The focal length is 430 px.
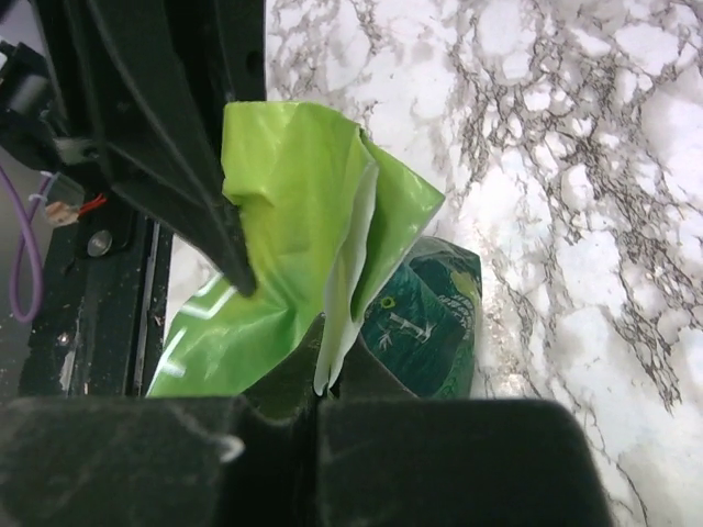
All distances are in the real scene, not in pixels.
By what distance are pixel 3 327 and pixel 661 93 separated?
65.4 centimetres

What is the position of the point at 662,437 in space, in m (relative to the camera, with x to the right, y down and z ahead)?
(0.188, 0.105, 0.260)

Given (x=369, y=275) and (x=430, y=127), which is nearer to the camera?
(x=369, y=275)

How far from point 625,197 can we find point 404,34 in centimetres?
26.9

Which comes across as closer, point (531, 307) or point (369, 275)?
point (369, 275)

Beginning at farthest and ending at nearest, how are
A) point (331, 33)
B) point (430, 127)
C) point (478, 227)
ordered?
point (331, 33)
point (430, 127)
point (478, 227)

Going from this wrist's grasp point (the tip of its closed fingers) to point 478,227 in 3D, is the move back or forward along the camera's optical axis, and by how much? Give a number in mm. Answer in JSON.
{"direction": "forward", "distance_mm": 193}

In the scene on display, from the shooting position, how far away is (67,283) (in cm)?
44.3

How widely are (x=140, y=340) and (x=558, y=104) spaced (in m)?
0.43

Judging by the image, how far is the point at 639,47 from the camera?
360 mm

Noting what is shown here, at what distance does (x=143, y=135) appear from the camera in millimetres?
169

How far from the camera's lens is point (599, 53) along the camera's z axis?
0.37 m

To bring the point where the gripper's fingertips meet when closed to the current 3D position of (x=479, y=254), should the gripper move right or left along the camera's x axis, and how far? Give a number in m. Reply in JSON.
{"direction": "right", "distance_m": 0.103}

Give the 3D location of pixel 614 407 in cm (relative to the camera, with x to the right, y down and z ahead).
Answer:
(16.6, 9.1, 27.2)

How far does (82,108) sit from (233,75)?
63mm

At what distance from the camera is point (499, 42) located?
0.40 m

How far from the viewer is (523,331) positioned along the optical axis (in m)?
0.30

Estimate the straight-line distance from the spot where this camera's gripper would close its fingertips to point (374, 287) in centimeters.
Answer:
2.8

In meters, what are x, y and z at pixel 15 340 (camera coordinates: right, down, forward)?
(-0.345, 0.077, 0.435)

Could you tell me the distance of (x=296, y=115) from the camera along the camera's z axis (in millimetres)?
138

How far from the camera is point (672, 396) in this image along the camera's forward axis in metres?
0.27

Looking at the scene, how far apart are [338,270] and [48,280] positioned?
461 mm

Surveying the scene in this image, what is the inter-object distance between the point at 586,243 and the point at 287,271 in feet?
0.82

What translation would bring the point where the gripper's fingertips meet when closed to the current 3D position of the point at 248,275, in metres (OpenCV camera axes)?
(-0.033, -0.016, 0.011)

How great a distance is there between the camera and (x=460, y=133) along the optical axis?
1.242ft

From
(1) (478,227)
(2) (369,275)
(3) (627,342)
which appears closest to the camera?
(2) (369,275)

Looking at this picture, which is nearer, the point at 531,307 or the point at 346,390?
the point at 346,390
